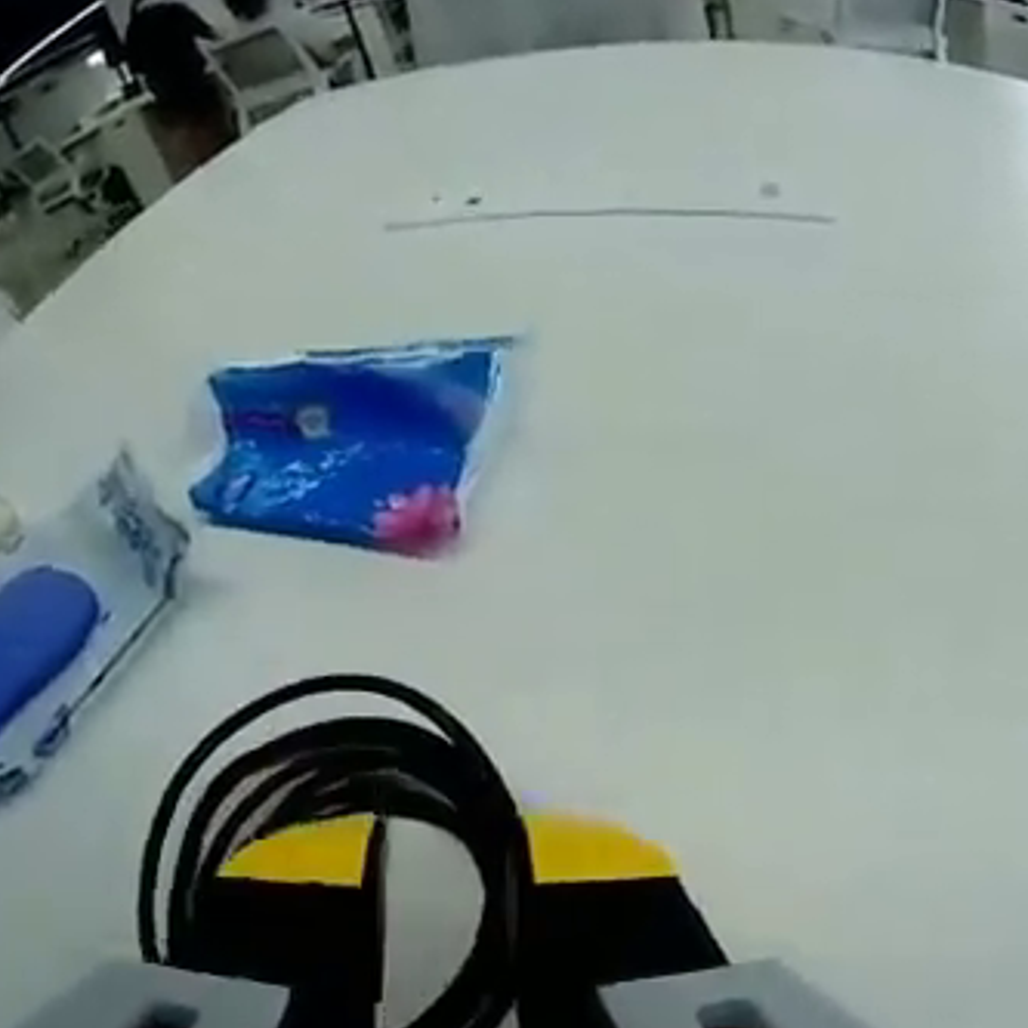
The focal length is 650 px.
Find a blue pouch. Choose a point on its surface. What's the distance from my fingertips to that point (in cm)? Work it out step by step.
Where the fingertips would meet: pixel (480, 792), depth ≈ 12.8 cm
Blue pouch: pixel (353, 442), depth ≈ 25.3 cm
Ahead = object depth - fingertip depth = 25.3 - 12.8 = 12.5 cm
Right of the fingertips ≈ -4.0 cm
Down from the fingertips ≈ -8.8 cm
Distance = √(ahead² + right² + down²) = √(12.5² + (-4.0)² + (-8.8)²) = 15.8 cm
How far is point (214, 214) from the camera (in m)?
0.591
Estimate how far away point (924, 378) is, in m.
0.208
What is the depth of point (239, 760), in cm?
19.0
